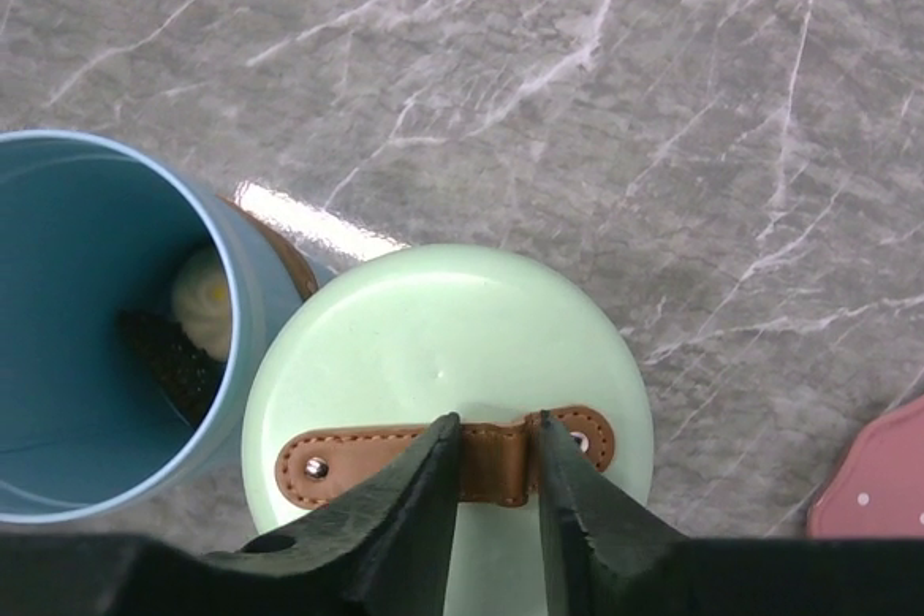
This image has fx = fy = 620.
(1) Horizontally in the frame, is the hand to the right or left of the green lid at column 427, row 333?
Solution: right
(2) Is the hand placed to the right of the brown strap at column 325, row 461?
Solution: yes
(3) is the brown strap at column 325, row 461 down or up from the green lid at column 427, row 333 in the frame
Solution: down
